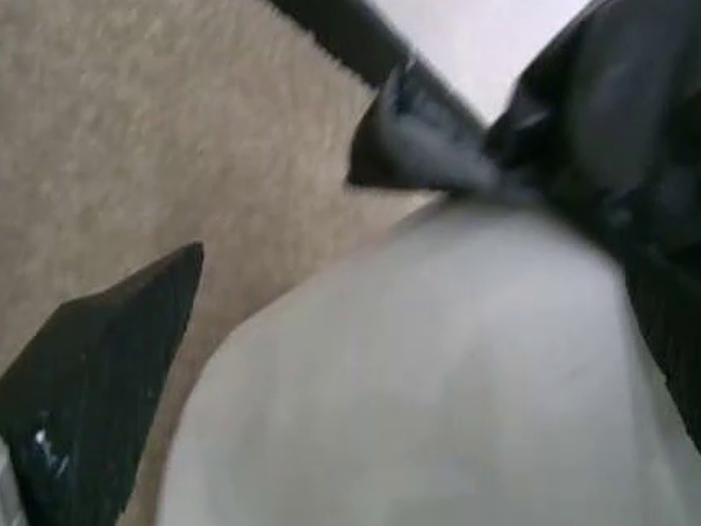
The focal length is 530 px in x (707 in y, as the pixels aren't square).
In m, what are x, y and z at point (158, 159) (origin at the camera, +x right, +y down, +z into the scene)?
(-0.110, -0.044, 0.304)

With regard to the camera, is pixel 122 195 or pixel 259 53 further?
pixel 259 53

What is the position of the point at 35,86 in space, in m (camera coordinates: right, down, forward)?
(-0.151, -0.064, 0.256)

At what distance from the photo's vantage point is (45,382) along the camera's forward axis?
0.078m

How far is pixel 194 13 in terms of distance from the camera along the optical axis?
350 millimetres

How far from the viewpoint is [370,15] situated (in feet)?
1.463

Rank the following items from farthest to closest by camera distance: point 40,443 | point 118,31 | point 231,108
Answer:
point 231,108 > point 118,31 > point 40,443

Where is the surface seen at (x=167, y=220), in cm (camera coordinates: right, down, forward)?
(-10.3, -1.8, 30.0)

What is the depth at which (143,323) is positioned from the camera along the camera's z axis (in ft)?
0.322

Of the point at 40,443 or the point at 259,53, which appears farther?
the point at 259,53

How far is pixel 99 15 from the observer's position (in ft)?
0.959

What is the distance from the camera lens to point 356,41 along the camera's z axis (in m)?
0.462

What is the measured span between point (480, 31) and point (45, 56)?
352 millimetres

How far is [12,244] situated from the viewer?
23.2cm

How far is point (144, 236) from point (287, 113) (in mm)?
156

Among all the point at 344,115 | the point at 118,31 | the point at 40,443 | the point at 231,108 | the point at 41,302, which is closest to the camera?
the point at 40,443

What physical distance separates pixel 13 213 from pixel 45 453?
19.8 centimetres

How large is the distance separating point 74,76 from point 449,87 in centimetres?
36.3

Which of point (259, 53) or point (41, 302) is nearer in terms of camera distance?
point (41, 302)

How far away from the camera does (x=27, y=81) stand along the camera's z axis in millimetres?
253

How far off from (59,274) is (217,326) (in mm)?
87

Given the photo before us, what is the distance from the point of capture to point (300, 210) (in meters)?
0.394

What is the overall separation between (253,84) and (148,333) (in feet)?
1.001
